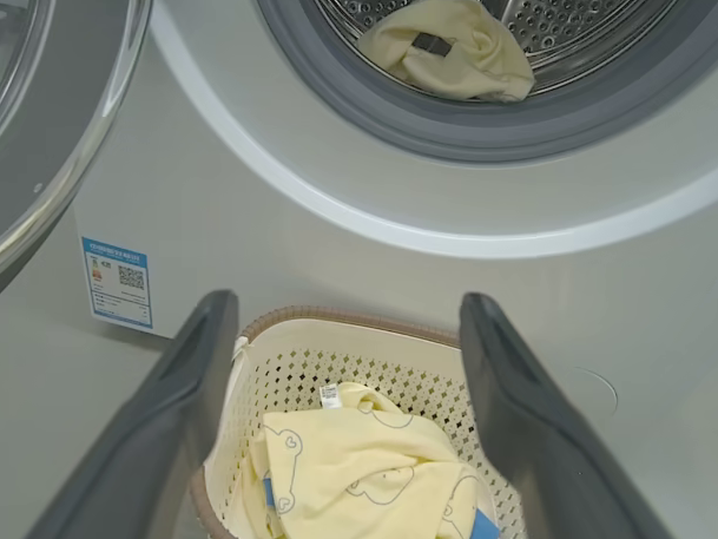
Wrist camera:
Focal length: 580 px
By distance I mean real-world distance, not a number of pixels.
distance from point (201, 252) to point (15, 401) is roughly twenty-five centimetres
Comparing how far point (687, 83) and point (389, 495) are from the camera, the nearer is point (687, 83).
By my estimate, point (28, 15) is twenty-seven centimetres from the camera.
